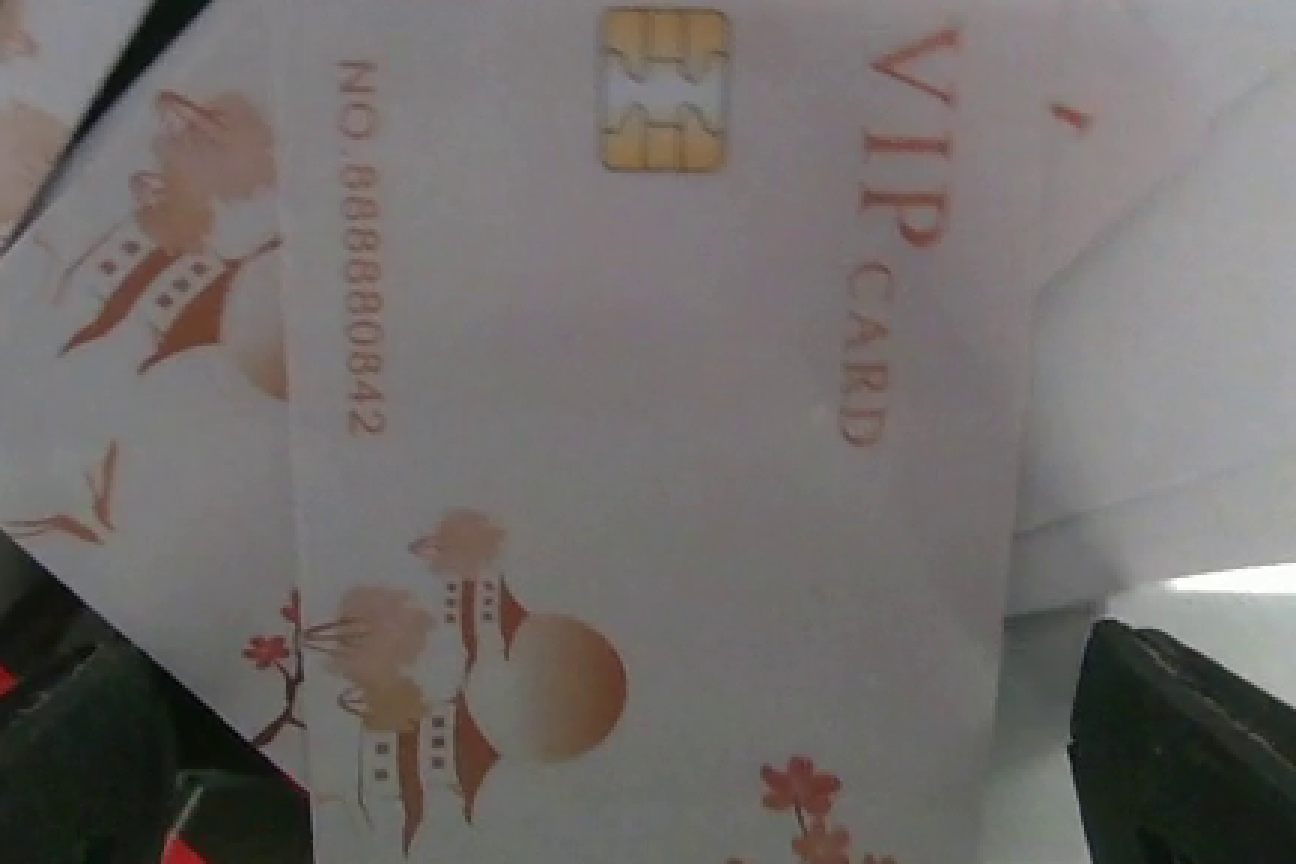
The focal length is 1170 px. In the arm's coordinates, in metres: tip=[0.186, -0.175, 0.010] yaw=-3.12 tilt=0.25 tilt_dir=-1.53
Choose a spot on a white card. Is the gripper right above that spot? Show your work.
White card: pixel (659, 305)
Where the gripper would land: (624, 703)
Offset right in the picture ≈ 0.003 m
Offset up in the picture ≈ 0.034 m
Picture right, in the arm's axes = (cos(yaw), sin(yaw)) = (cos(-3.12), sin(-3.12)) = (-1.000, -0.022)
Picture up, in the arm's axes = (-sin(yaw), cos(yaw)) = (0.022, -1.000)
Move = offset right × picture right + offset up × picture up = 0.003 × (-1.000, -0.022) + 0.034 × (0.022, -1.000) = (-0.002, -0.034) m
New position = tip + move = (0.186, -0.175) + (-0.002, -0.034) = (0.184, -0.209) m
Distance to move = √((-0.002)² + (-0.034)²) = 0.034 m
Lined up (within 0.02 m)? 0.034 ≥ 0.02, so no
